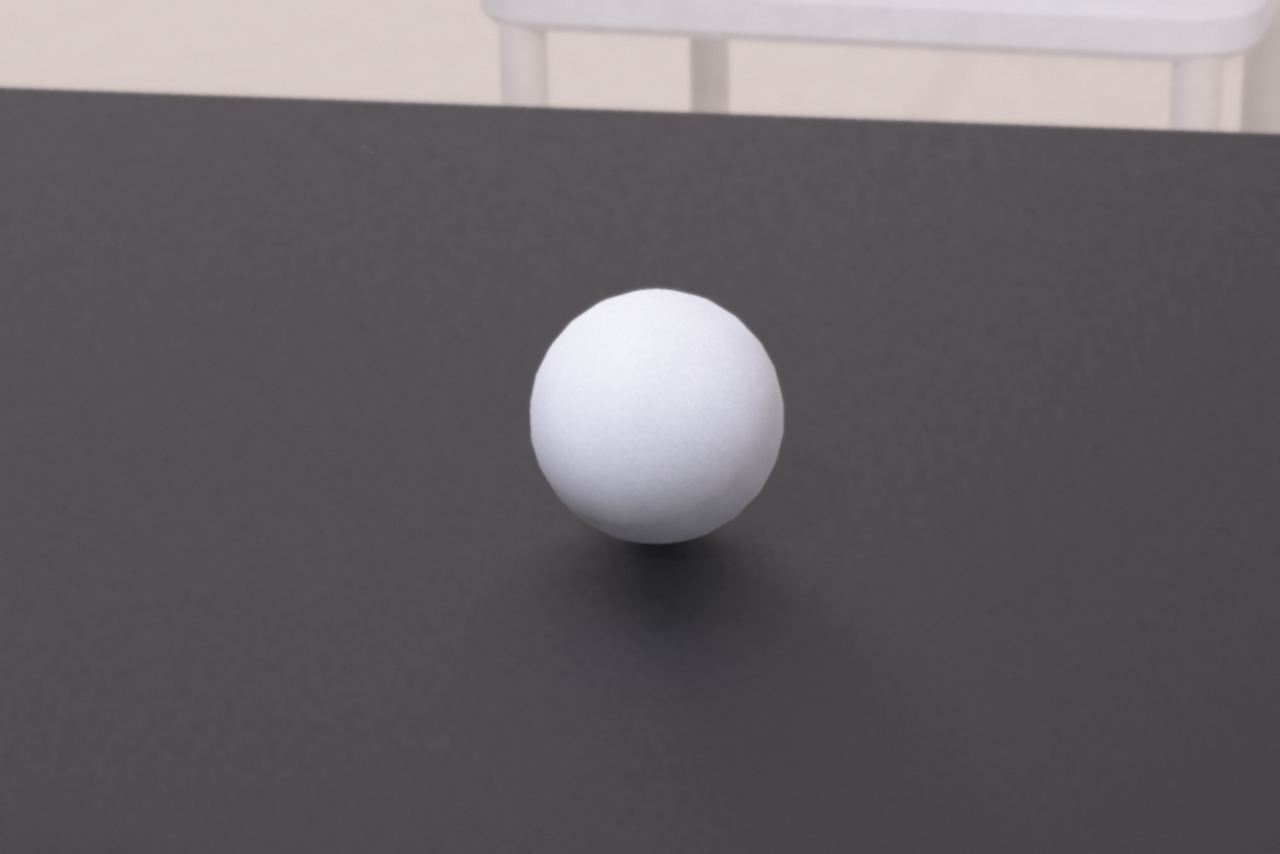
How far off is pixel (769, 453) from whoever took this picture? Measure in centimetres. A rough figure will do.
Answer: 48 centimetres.
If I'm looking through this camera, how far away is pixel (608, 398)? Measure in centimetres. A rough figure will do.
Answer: 47 centimetres.
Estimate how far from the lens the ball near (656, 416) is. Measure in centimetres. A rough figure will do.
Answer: 47 centimetres.
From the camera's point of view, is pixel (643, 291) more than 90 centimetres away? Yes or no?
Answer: No.
